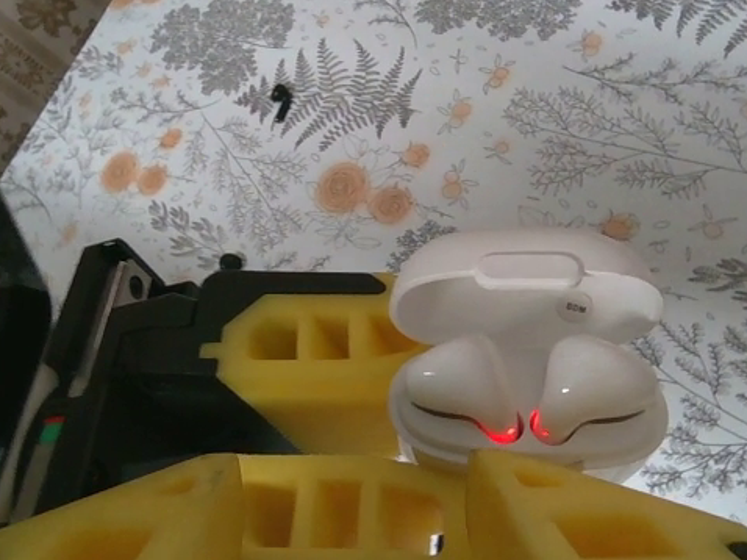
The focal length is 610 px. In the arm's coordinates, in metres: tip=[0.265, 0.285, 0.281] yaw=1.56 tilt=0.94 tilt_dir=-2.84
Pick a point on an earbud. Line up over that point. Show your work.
Earbud: pixel (597, 384)
Spot straight below the gripper: (377, 483)
Gap right in the picture ≈ 0.037 m
Gap up in the picture ≈ 0.013 m
Picture right, in the arm's axes = (cos(yaw), sin(yaw)) = (cos(1.56), sin(1.56)) = (0.011, 1.000)
Picture up, in the arm's axes = (-sin(yaw), cos(yaw)) = (-1.000, 0.011)
Move = gap right · picture right + gap up · picture up = 0.037 · (0.011, 1.000) + 0.013 · (-1.000, 0.011) = (-0.013, 0.037) m
New position = tip + move = (0.265, 0.285) + (-0.013, 0.037) = (0.252, 0.322) m
Length of the move = √((-0.013)² + 0.037²) = 0.039 m
Lined up to begin with (within 0.02 m)? 0.039 ≥ 0.02, so no
